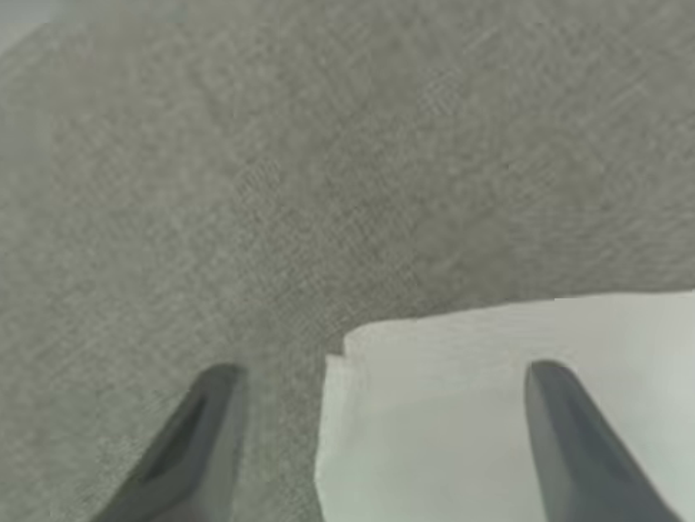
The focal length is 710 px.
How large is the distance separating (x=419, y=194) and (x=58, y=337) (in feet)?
0.284

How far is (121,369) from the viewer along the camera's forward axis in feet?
0.515

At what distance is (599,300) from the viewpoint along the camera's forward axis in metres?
0.144

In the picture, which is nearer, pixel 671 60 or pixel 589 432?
pixel 589 432

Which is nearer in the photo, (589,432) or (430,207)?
(589,432)

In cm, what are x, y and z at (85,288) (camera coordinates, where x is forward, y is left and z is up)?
(16.2, 5.8, -0.6)

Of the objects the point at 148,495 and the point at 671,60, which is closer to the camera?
the point at 148,495

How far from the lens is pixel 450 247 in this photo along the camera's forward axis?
5.94 inches

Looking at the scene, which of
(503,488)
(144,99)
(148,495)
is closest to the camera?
(148,495)

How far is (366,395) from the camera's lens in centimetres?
14.7

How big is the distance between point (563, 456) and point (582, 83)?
0.099m

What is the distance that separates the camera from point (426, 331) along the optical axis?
0.486ft

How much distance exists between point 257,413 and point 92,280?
0.159ft

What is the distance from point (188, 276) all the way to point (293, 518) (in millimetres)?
58

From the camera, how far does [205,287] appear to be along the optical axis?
158mm

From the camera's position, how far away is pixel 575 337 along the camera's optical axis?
0.143m

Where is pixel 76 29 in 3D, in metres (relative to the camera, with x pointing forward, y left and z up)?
(0.178, 0.064, 0.055)

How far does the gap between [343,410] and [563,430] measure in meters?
0.068

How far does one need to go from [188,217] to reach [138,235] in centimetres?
1.2

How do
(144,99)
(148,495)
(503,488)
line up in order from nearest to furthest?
1. (148,495)
2. (503,488)
3. (144,99)

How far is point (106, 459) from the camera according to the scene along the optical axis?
0.503ft

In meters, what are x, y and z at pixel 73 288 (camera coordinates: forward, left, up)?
(0.163, 0.061, -0.006)

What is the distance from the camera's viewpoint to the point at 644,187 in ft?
0.483
